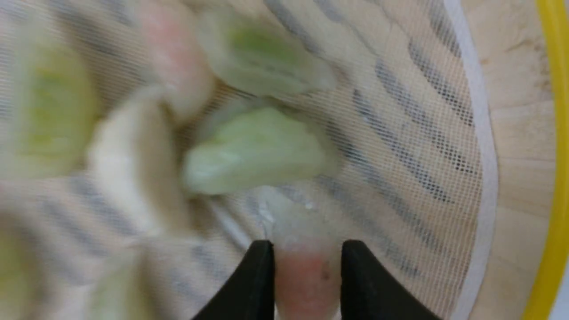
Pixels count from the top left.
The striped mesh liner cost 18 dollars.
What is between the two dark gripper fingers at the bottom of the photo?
A pinkish piece with a pale top
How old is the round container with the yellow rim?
The photo doesn't show how old the container is, so I can't tell.
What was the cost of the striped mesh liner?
18 dollars
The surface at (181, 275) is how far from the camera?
15.4 centimeters.
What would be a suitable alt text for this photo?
A dark gripper reaches among pale green, white and pinkish pieces on a striped mesh surface.
